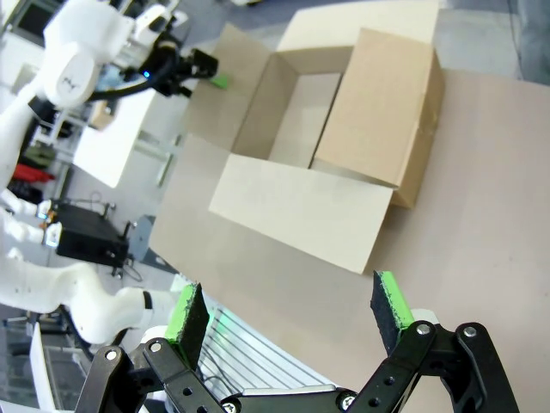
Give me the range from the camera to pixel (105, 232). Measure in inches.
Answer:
It's roughly 104.5 inches from the lens.
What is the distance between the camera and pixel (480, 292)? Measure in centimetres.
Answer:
Pixel (480, 292) sits about 37.4 centimetres away.
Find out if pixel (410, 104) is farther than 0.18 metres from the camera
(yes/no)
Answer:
Yes.
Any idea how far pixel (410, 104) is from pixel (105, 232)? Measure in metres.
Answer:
About 2.905 metres, straight-line.
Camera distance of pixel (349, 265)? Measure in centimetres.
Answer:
I'd estimate 39.9 centimetres.
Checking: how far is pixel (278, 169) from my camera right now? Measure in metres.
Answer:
Around 0.520 metres.
